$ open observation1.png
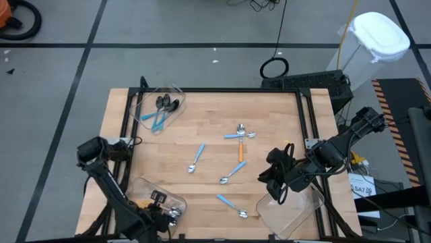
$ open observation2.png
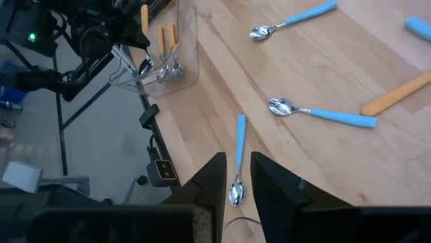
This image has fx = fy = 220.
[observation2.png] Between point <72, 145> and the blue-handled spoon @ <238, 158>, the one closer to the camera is the blue-handled spoon @ <238, 158>.
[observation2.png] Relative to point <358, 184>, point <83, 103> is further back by 1.94 meters.
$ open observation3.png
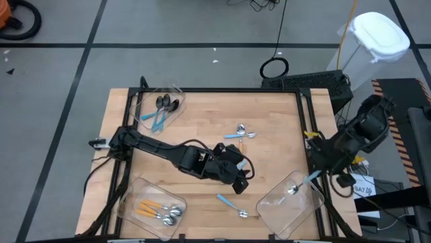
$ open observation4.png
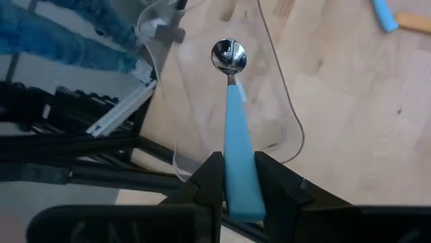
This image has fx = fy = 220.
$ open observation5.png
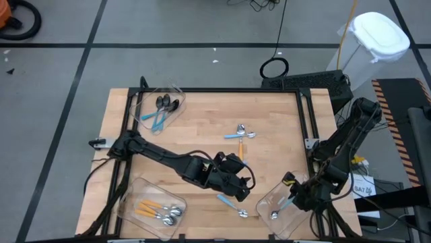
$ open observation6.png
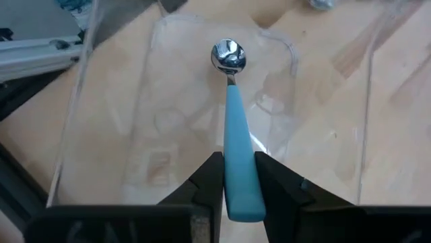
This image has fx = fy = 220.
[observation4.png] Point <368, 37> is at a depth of 0.32 meters.
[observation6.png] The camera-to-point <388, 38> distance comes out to 0.23 meters.
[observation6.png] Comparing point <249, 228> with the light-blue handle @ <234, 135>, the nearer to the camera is the light-blue handle @ <234, 135>.
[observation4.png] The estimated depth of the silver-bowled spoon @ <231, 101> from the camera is 0.13 meters.
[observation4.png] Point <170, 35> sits 0.41 meters from the camera.
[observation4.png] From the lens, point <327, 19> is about 0.34 meters away.
